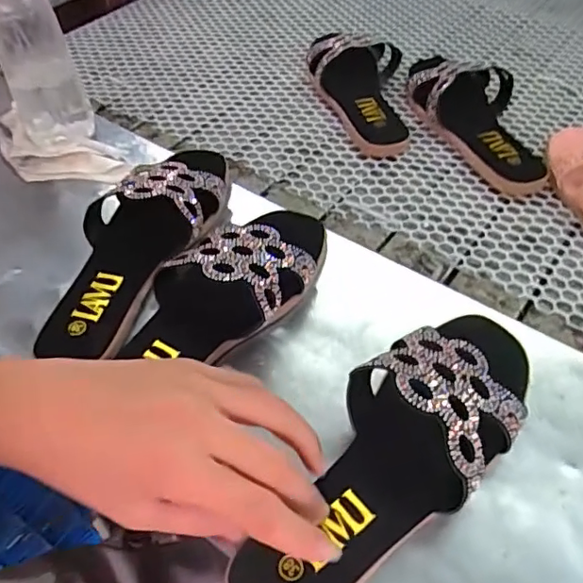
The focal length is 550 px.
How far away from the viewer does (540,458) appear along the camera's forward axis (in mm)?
336

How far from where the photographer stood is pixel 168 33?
0.811 metres

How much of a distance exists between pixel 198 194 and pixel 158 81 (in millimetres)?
351

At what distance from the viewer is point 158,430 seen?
0.264 m

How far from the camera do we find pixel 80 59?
0.768 m

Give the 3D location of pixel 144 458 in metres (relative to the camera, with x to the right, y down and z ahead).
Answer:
(-0.070, 0.080, 0.263)

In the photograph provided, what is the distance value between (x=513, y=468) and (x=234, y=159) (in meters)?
0.399

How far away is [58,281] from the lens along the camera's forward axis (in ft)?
1.470

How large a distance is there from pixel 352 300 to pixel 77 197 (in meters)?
0.275

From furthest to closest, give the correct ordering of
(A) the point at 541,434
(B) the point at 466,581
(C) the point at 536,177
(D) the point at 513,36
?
1. (D) the point at 513,36
2. (C) the point at 536,177
3. (A) the point at 541,434
4. (B) the point at 466,581

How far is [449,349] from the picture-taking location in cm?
33.4

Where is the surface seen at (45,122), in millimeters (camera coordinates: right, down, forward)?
(-247, -170, 554)

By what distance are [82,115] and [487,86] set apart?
0.446 m

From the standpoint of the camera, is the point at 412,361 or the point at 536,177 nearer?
the point at 412,361

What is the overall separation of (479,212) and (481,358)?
0.741 feet

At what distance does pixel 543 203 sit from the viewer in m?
0.521

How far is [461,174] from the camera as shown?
21.70 inches

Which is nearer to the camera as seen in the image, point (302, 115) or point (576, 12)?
point (302, 115)

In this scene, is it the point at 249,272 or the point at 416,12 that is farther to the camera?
the point at 416,12

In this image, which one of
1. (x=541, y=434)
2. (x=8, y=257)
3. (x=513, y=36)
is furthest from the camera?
(x=513, y=36)

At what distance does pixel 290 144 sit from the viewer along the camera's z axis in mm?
592

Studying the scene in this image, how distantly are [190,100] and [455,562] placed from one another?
583 mm

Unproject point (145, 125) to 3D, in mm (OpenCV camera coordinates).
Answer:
(-168, -191, 636)
